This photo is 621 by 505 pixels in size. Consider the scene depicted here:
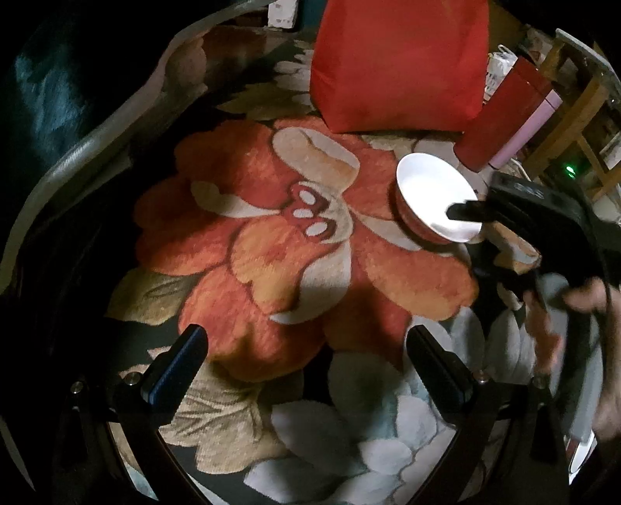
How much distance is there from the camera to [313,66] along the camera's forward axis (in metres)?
0.229

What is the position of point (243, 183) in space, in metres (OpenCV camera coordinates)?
(-0.068, -0.078, 0.232)

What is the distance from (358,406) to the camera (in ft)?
0.570

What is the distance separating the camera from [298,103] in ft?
0.973

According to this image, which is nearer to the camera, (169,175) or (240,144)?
(169,175)

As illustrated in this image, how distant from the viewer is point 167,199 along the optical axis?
211 mm

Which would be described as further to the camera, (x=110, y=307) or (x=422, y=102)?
(x=422, y=102)

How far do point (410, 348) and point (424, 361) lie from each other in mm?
15

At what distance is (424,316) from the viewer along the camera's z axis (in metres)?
0.210

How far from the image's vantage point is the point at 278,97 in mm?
298

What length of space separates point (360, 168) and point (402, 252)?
0.364 ft

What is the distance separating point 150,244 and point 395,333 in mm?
246

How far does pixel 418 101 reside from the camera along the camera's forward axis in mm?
231

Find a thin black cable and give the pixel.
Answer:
(606, 268)

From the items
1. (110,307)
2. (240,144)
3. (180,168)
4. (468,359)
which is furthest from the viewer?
(240,144)

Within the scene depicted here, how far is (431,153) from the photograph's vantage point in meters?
0.303

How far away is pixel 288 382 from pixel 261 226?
140mm

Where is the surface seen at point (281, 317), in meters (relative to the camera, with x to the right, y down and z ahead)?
(-0.023, 0.048, 0.192)
